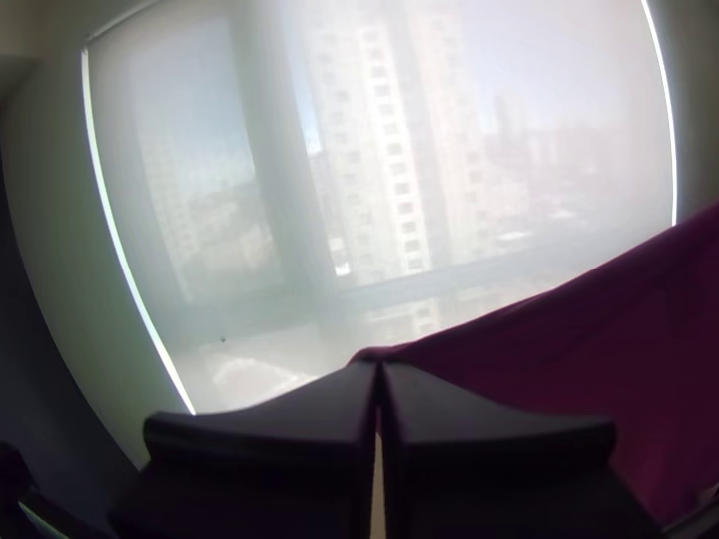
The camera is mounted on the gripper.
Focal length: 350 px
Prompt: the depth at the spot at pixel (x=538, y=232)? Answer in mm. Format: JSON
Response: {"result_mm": 916}

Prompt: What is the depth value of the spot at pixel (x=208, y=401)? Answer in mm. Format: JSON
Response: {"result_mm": 1051}

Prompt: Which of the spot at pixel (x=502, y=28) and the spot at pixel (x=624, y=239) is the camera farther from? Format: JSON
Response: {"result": "spot at pixel (x=624, y=239)"}

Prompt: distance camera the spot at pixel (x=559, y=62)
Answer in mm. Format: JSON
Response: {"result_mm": 751}

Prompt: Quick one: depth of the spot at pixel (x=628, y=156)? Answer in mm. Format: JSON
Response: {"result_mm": 833}

